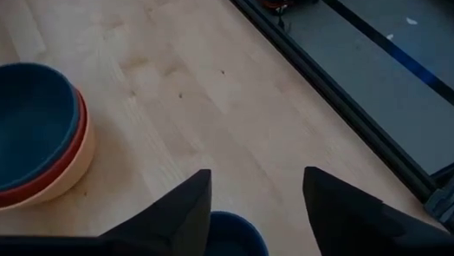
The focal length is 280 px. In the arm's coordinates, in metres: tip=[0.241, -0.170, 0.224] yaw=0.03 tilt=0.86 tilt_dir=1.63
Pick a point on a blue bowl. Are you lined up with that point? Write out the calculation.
Blue bowl: at (14, 106)
Spot straight below the gripper: (248, 231)
Offset right in the image ~ -0.269 m
Offset up in the image ~ 0.144 m
Image right, in the arm's axes = (cos(yaw), sin(yaw)) = (cos(0.03), sin(0.03)) = (1.000, 0.030)
Image up, in the arm's axes = (-sin(yaw), cos(yaw)) = (-0.030, 1.000)
Move = offset right * image right + offset up * image up = -0.269 * (1.000, 0.030) + 0.144 * (-0.030, 1.000) = (-0.273, 0.136) m
Target = tip + move = (0.241, -0.170) + (-0.273, 0.136) = (-0.032, -0.034) m
Distance to move = sqrt((-0.273)**2 + 0.136**2) = 0.305 m
Lined up (within 0.02 m)? 0.305 >= 0.02, so no
